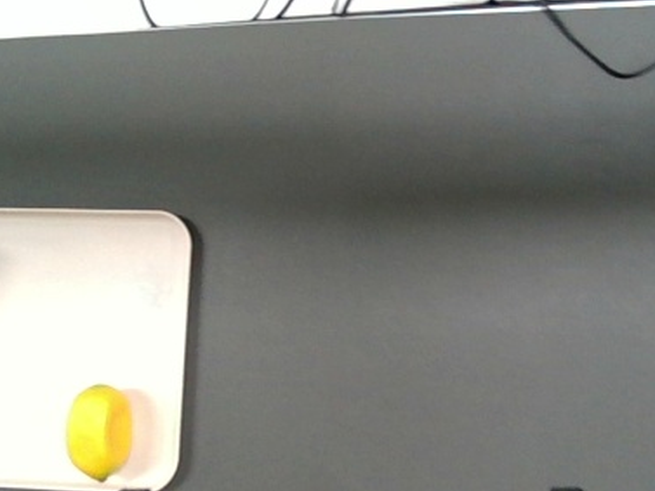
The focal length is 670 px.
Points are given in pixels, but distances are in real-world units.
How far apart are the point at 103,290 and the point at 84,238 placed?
0.184 feet

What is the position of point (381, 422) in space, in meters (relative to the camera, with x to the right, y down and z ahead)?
(0.050, 0.165, 0.615)

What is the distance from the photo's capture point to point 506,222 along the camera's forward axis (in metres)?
0.62

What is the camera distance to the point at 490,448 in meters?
0.60

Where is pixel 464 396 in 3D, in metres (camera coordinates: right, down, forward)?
(0.127, 0.140, 0.607)

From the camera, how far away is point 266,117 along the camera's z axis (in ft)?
2.21

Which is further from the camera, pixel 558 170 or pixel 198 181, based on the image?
pixel 198 181

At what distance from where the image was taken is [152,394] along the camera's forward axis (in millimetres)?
648

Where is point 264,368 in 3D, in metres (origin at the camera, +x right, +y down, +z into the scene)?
(-0.058, 0.117, 0.637)

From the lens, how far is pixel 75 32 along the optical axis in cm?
71.9

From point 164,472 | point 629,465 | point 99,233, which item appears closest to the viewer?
point 629,465

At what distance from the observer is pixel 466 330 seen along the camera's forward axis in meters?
0.62

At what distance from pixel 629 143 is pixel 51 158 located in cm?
56.9

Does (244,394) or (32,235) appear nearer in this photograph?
(244,394)

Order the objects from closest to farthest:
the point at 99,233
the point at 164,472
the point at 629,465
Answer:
1. the point at 629,465
2. the point at 164,472
3. the point at 99,233

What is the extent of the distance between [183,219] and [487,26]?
35.4cm

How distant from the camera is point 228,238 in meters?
0.66

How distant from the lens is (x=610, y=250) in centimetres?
60.8

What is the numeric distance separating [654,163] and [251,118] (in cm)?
39.2

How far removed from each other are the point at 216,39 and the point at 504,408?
0.46 m

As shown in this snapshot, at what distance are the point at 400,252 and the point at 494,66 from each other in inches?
8.08

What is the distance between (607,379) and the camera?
591mm

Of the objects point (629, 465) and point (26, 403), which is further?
point (26, 403)
